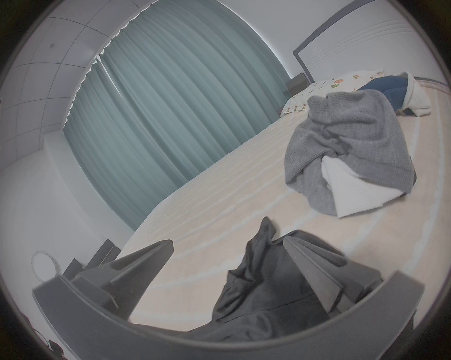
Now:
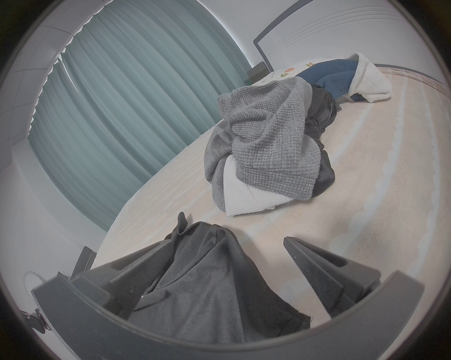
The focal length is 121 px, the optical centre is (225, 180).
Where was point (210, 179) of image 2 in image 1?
[291, 182]
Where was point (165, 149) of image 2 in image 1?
[203, 156]
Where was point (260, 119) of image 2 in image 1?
[368, 122]
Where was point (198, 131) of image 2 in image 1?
[238, 140]
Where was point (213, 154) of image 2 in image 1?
[307, 154]
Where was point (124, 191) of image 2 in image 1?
[157, 192]
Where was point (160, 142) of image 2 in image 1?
[199, 148]
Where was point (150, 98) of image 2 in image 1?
[192, 104]
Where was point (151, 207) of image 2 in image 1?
[200, 210]
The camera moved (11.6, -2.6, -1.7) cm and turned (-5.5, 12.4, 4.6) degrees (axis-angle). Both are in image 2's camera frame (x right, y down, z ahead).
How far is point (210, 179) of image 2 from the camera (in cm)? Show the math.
Match in image 1: (291, 182)
Lens distortion: too large to triangulate
Depth by eye: about 26.6 cm
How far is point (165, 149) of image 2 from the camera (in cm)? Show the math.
Match in image 1: (203, 156)
Lens distortion: too large to triangulate
Depth by eye: about 123.2 cm
